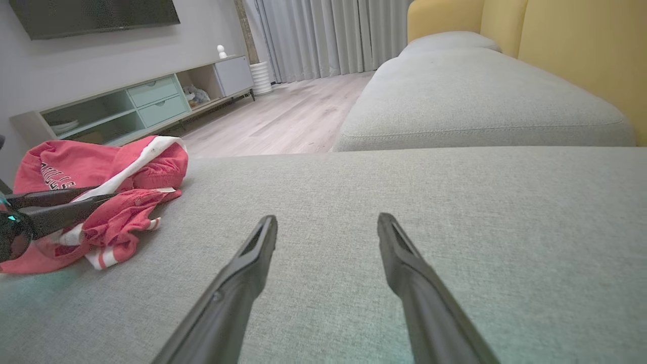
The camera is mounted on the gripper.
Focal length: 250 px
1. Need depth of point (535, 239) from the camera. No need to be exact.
7 inches
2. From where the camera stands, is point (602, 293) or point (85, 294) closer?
Point (602, 293)
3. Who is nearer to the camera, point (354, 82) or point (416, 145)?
Point (416, 145)
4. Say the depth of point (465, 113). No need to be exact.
19 inches
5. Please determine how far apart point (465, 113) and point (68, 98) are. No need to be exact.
95 inches
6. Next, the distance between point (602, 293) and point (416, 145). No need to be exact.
16 inches
